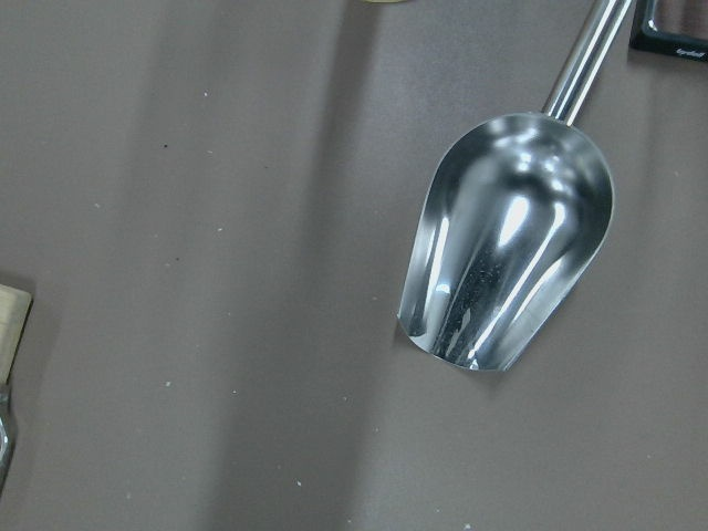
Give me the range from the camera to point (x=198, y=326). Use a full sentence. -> Measured from the camera, point (x=198, y=326) is 328 mm away.
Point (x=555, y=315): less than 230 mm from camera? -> no
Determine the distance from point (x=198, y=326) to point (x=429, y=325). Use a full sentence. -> The Euclidean distance from point (x=198, y=326) to point (x=429, y=325) measures 147 mm.
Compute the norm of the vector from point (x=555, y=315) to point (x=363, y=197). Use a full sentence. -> The estimated distance from point (x=363, y=197) to point (x=555, y=315) is 139 mm.
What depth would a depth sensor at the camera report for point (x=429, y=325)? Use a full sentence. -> The distance from the camera to point (x=429, y=325) is 301 mm.
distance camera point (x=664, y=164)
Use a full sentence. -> The range from the camera to point (x=664, y=164) is 313 mm.
